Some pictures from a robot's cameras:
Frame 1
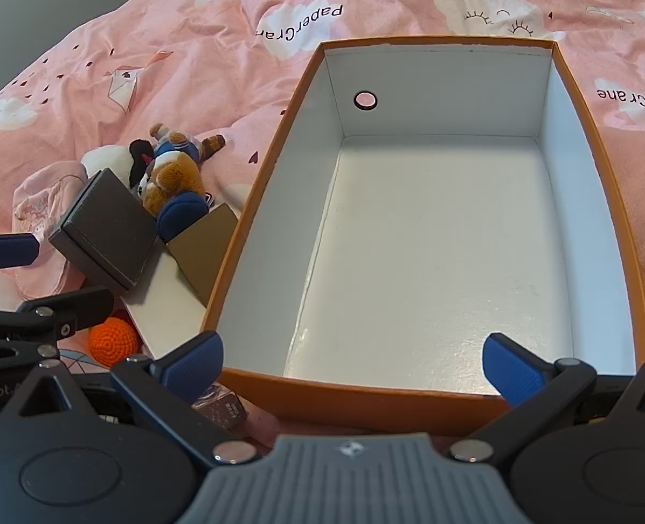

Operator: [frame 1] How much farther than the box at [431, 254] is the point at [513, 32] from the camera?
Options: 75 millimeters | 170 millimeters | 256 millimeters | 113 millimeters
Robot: 170 millimeters
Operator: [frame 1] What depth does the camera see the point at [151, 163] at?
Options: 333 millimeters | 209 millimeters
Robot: 333 millimeters
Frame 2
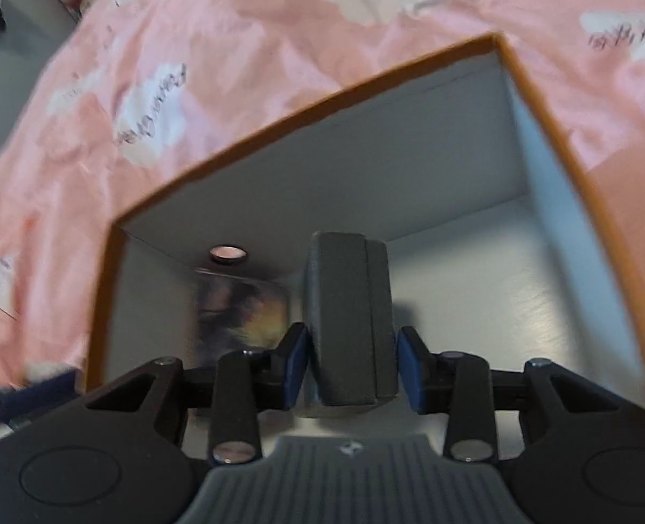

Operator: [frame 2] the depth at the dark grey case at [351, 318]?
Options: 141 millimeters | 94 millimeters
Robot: 141 millimeters
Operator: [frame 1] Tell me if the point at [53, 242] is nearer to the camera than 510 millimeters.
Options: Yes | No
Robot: Yes
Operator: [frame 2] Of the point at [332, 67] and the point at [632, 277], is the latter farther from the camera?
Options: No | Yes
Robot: No
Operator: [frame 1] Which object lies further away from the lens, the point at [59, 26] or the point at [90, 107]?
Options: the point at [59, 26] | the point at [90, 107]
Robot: the point at [59, 26]
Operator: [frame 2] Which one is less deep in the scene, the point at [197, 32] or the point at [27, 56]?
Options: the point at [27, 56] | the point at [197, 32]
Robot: the point at [197, 32]
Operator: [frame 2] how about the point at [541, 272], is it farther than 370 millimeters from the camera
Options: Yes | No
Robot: No
